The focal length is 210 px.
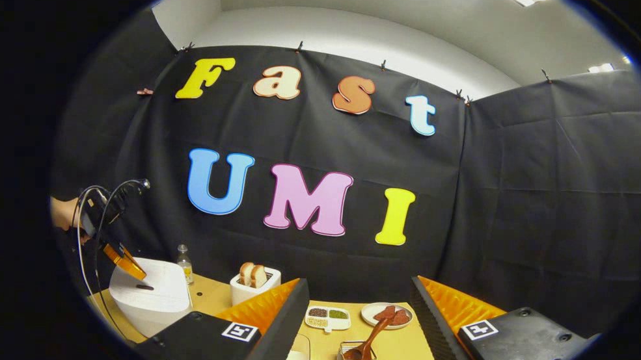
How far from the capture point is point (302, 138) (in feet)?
3.078

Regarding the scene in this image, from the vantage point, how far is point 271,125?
92.9 cm

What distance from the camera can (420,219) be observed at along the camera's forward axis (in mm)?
939

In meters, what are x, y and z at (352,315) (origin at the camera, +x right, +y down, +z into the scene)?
(0.093, 0.581, 0.627)

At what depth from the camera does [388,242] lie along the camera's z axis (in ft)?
2.982

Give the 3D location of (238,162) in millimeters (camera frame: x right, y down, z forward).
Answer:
(-374, -89, 891)

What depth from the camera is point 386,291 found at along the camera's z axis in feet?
2.844

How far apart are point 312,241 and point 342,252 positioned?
0.147 meters

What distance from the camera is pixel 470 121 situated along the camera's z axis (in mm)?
1084

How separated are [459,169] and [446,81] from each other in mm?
788

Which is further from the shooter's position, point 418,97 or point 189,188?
point 418,97

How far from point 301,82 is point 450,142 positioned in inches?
36.17

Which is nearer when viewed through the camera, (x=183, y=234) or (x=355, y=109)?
(x=183, y=234)

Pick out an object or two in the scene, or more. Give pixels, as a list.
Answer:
- wire chopstick holder (356,359)
- cooker (150,295)

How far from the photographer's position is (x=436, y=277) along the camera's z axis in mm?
889

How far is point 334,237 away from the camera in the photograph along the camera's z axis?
89.5 cm

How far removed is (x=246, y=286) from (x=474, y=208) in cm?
112.2

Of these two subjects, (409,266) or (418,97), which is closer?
(409,266)
